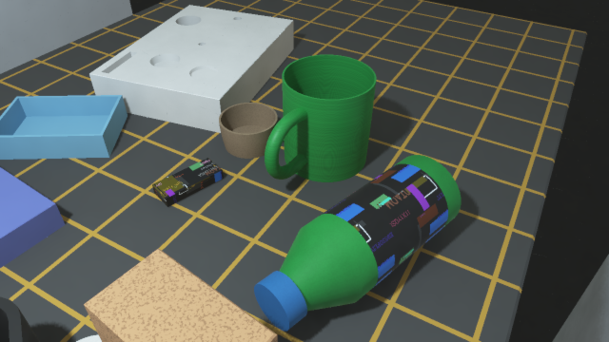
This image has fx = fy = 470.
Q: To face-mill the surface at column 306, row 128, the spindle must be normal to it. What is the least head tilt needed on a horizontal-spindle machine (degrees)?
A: 0°
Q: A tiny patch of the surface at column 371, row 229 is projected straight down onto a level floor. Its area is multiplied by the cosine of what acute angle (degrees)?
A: 27°
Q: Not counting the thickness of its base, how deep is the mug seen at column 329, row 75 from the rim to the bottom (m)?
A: 0.073 metres
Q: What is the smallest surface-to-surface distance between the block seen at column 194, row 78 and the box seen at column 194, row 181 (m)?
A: 0.048 metres
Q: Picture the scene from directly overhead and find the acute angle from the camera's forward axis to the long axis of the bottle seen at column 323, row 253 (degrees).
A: 46°
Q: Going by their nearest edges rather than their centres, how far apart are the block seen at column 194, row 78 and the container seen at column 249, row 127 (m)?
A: 0.004 metres
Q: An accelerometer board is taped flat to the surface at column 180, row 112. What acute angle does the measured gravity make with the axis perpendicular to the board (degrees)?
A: 90°
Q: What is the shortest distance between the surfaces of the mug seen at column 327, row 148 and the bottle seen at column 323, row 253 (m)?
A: 0.037 metres
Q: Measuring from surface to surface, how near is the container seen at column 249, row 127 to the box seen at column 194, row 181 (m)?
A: 0.022 metres
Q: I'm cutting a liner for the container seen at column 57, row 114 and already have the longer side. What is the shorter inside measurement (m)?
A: 0.060 metres
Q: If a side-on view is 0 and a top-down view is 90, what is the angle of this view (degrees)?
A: 40°
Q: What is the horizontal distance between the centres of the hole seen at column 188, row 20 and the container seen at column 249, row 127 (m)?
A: 0.203 metres
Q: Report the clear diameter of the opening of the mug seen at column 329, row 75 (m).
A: 0.068 metres
